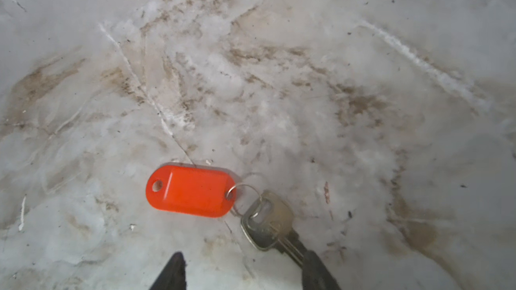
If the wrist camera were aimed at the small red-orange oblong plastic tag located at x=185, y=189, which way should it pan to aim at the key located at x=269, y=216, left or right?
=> Right.
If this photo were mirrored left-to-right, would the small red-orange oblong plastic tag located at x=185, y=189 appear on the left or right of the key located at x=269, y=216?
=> Right.
